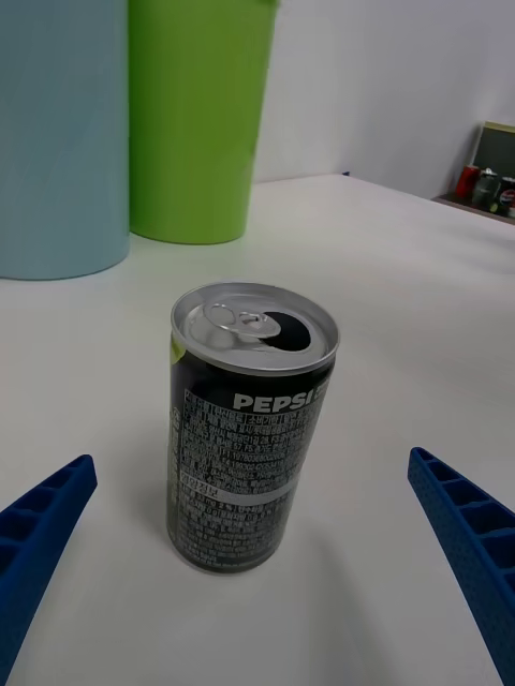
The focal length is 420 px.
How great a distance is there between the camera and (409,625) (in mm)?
158

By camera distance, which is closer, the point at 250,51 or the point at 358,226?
the point at 250,51

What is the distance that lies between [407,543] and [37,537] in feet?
0.50

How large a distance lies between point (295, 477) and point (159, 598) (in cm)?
7.0

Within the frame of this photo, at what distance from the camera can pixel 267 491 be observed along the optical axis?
0.14m

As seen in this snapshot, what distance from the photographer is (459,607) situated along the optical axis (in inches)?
6.53

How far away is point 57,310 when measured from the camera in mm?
318

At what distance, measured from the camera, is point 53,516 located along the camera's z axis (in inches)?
4.64

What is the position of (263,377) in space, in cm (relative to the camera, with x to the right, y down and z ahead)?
(0.2, 0.9, 11.3)

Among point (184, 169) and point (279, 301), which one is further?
point (184, 169)

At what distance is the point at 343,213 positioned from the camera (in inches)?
25.14

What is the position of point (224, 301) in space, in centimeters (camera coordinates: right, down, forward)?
(-1.0, -1.4, 13.9)

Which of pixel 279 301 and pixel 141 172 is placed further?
pixel 141 172

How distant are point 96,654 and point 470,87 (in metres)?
1.50

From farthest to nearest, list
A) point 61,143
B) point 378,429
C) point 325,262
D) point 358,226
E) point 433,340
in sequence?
point 358,226
point 325,262
point 433,340
point 61,143
point 378,429

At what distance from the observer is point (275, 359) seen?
118 millimetres

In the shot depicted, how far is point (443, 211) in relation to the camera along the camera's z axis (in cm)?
73.8

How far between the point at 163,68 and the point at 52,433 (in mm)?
318

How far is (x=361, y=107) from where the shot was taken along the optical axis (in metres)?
0.85

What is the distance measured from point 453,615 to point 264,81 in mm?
446

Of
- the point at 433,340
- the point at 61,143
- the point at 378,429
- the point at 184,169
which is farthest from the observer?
the point at 184,169

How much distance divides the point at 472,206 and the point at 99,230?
1.40 meters

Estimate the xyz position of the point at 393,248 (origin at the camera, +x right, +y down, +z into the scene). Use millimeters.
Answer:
(176, -124, 538)
